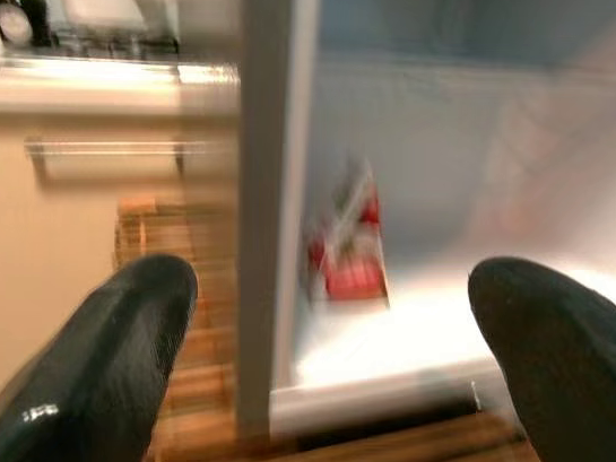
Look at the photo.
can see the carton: yes
